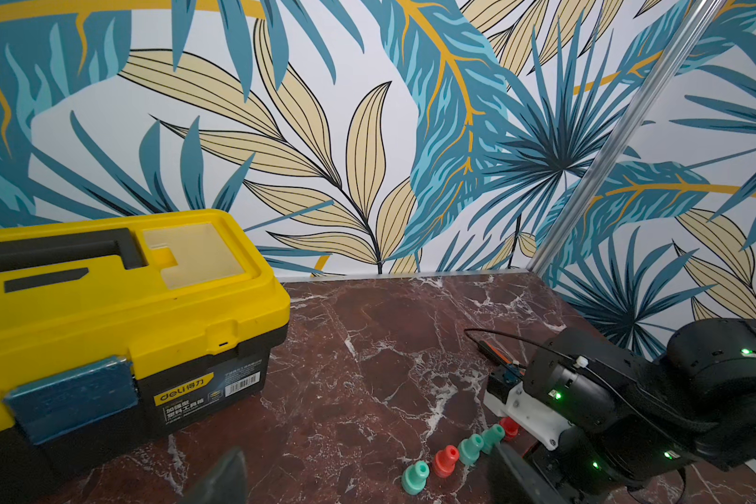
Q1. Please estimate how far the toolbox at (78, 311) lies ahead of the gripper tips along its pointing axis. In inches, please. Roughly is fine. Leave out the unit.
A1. 5

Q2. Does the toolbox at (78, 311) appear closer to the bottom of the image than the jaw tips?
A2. nope

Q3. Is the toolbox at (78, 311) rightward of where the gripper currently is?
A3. nope

